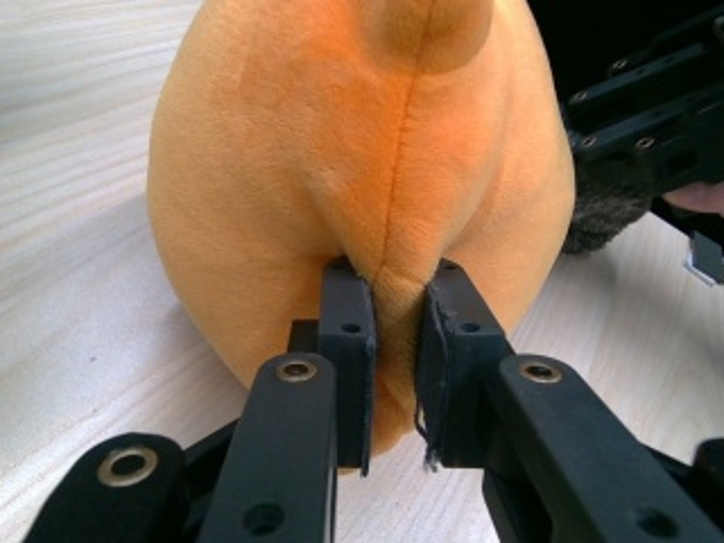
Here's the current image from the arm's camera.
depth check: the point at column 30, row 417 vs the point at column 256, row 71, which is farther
point at column 30, row 417

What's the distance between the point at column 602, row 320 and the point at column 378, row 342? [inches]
7.3

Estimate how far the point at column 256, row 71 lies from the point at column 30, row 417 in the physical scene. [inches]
4.2

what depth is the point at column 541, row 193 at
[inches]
4.1

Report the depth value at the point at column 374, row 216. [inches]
3.3

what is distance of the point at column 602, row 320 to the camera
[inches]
9.5

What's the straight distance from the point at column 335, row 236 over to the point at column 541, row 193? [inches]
1.8

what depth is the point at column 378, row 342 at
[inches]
3.7

